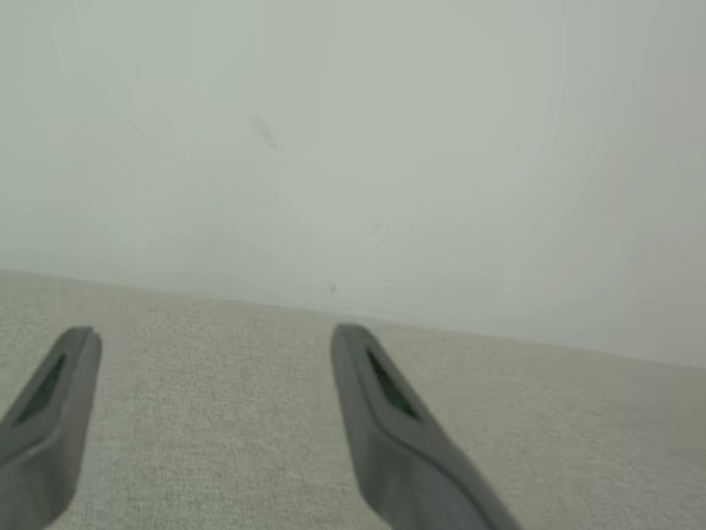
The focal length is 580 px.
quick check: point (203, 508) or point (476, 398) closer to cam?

point (203, 508)

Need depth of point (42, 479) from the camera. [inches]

2.8

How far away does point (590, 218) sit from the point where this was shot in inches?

30.8

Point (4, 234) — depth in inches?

22.4

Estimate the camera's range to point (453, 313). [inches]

31.5

